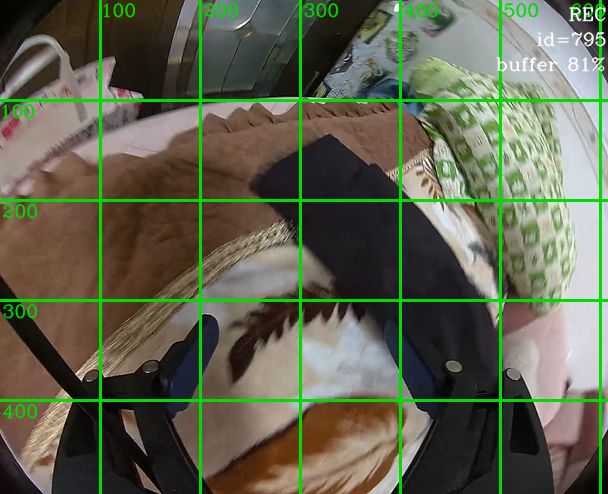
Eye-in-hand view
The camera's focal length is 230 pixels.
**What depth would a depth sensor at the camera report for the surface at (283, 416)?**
~12.0 cm

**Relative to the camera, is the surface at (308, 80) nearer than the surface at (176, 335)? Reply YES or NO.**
NO

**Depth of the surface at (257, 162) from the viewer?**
~17.6 cm

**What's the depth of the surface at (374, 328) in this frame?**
~19.0 cm

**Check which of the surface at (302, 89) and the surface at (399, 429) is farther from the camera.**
The surface at (302, 89)

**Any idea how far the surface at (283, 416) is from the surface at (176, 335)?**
~8.1 cm

